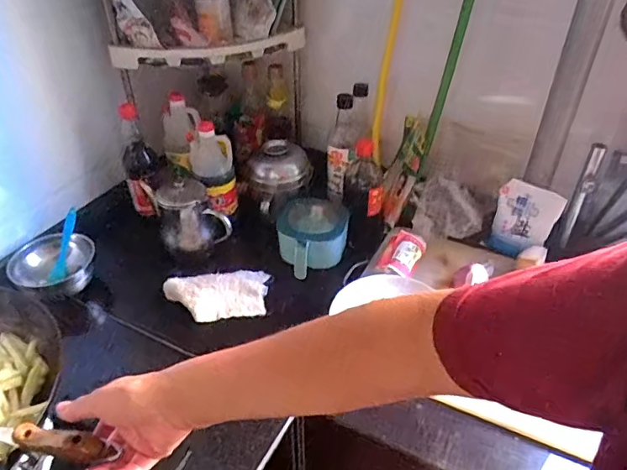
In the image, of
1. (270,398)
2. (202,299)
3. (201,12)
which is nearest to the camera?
(270,398)

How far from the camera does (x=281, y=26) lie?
1001 mm

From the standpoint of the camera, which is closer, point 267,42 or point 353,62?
point 267,42

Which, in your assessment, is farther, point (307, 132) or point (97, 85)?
point (307, 132)

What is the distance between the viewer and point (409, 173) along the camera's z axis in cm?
96.5

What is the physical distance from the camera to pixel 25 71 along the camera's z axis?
917 mm

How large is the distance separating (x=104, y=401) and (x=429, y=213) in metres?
0.71

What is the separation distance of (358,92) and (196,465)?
743 millimetres

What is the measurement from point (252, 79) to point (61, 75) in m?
0.37

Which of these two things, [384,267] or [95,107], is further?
[95,107]

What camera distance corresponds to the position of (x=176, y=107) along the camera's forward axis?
1.01 meters

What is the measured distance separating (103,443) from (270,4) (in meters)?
0.82

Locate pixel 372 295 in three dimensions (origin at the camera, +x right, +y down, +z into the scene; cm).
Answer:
(9.8, 9.9, 81.7)

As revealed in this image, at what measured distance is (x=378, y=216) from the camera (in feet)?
3.27

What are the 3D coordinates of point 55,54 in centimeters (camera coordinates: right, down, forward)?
(-47.2, -33.2, 90.7)

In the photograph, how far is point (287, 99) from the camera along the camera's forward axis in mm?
1096

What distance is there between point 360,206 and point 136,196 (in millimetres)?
450

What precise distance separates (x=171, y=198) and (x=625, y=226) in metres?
0.82

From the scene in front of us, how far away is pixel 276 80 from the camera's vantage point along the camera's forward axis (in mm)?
1061

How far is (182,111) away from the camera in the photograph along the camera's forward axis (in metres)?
1.01

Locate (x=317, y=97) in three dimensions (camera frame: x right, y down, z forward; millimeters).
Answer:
(8, -304, 1096)

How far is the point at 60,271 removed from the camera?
0.86 m

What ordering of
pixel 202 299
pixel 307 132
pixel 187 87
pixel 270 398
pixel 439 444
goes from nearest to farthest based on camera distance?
1. pixel 270 398
2. pixel 439 444
3. pixel 202 299
4. pixel 187 87
5. pixel 307 132
